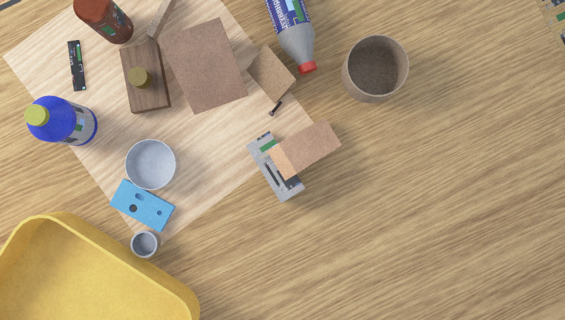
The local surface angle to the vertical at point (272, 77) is 33°.
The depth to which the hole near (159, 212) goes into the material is 0.5 centimeters.
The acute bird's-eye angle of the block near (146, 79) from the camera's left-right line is 79°.
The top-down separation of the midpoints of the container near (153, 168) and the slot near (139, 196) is 5.8 centimeters.
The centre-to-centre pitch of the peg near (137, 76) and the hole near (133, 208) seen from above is 21.2 centimeters.
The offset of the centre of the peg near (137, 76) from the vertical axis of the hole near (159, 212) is 22.0 centimeters.
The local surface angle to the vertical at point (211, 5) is 90°.
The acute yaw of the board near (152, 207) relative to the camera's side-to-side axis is 28°.
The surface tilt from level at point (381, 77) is 0°.
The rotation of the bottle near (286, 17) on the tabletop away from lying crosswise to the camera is 71°.
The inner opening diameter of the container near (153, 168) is 7.9 centimeters.
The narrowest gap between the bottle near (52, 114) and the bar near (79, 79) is 2.3 centimeters.
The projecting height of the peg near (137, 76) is 3.0 centimeters.
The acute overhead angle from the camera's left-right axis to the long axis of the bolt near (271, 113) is 51°.
